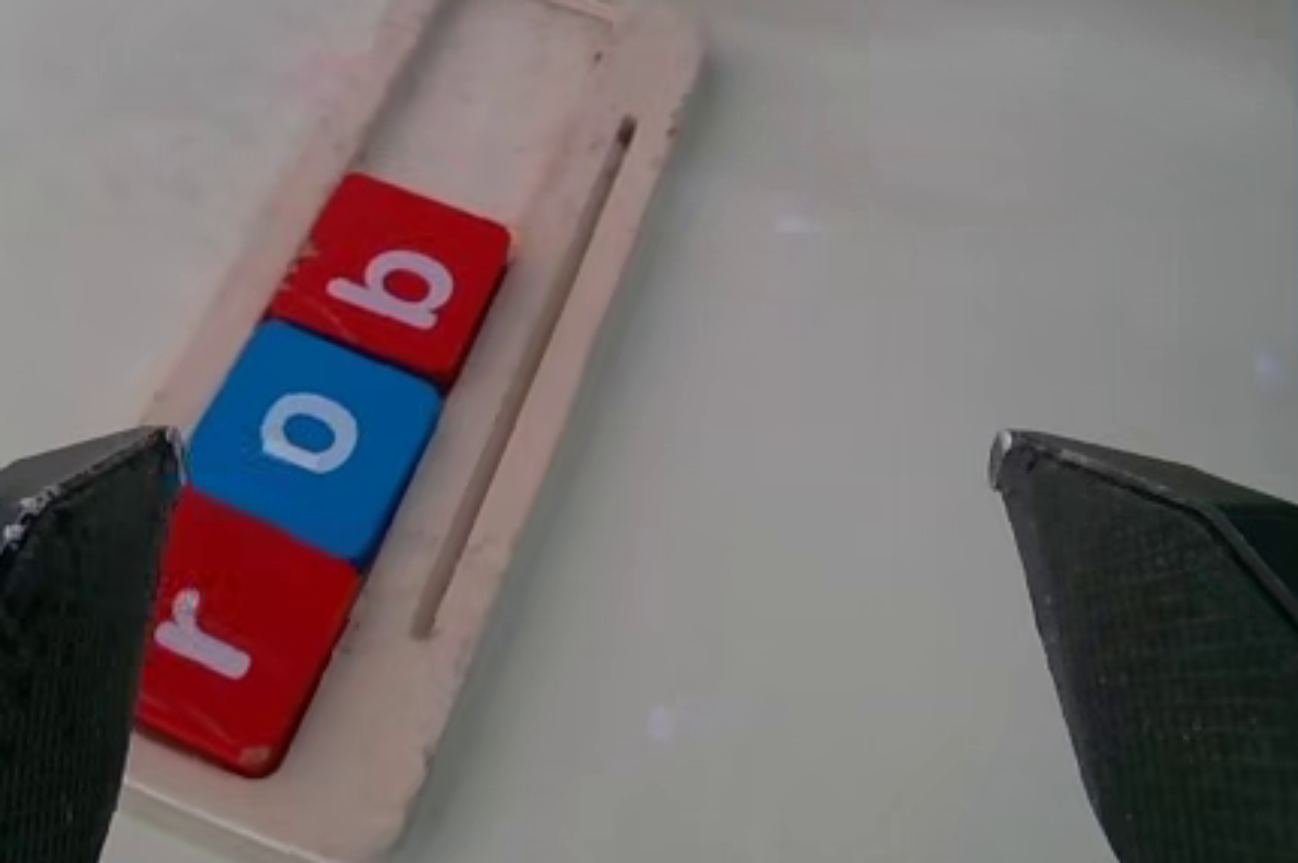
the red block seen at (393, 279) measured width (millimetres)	32
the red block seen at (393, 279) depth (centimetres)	19.8
